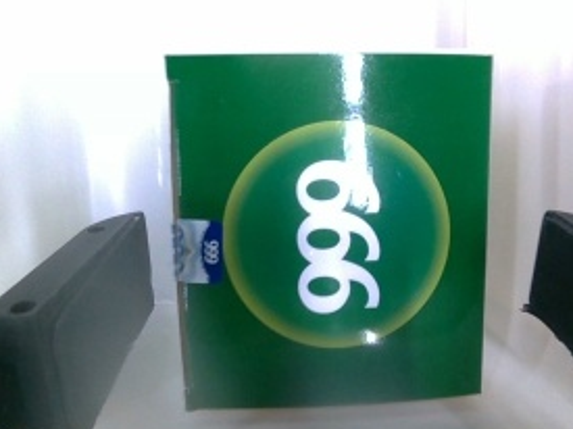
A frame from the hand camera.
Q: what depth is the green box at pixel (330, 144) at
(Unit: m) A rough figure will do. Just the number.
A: 0.10
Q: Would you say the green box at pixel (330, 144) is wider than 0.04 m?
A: Yes.
